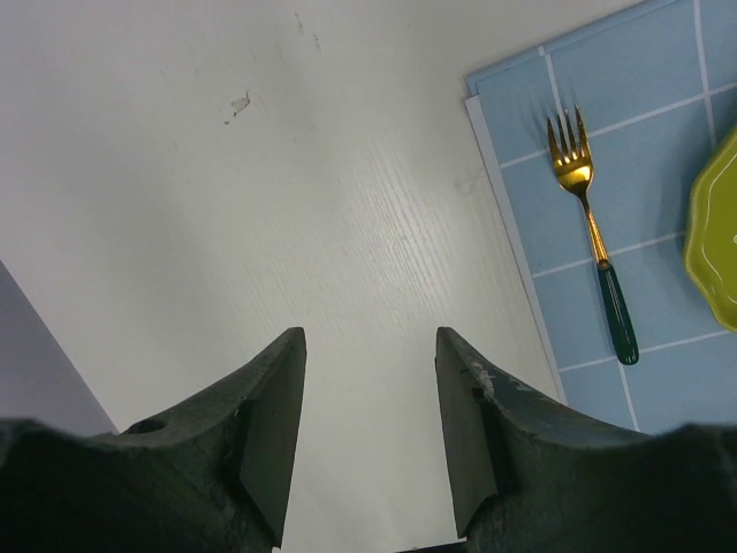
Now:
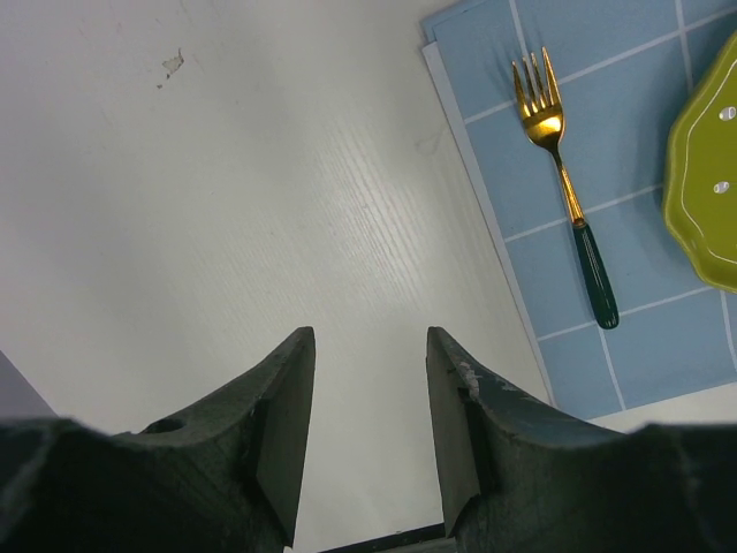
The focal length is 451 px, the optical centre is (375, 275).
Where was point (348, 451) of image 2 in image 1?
[372, 465]
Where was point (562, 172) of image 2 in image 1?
[589, 216]
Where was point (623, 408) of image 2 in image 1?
hidden
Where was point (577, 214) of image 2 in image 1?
[602, 256]
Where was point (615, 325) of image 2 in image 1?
[635, 361]
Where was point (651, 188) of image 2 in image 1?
[673, 235]
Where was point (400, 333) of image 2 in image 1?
[428, 356]
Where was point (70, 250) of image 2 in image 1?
[133, 262]
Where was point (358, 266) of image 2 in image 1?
[394, 292]
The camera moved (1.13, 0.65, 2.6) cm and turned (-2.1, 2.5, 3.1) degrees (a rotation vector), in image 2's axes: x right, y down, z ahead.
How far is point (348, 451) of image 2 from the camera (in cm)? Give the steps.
Same point in image 1: (372, 465)
Lens distortion: small
Without the rotation = (372, 465) rotated by (2.1, -2.5, -3.1) degrees = (362, 446)
Parallax in x = 362 - 348 = 14 px
Pixels from centre = 362 - 375 = -13 px
Depth = (focal length * move right - pixels from centre * move ahead) / parallax = (451 * 1.13 - (-13) * 2.6) / 14 = (509.63 - (-33.8)) / 14 = 543.43 / 14 = 38.8 cm
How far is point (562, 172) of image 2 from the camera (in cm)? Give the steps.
Same point in image 1: (589, 216)
Lens distortion: small
Without the rotation = (589, 216) rotated by (2.1, -2.5, -3.1) degrees = (563, 190)
Parallax in y = 190 - 172 = 18 px
Pixels from centre = 190 - 275 = -85 px
Depth = (focal length * move down - pixels from centre * move ahead) / parallax = (451 * 0.65 - (-85) * 2.6) / 18 = (293.15 - (-221)) / 18 = 514.15 / 18 = 28.6 cm
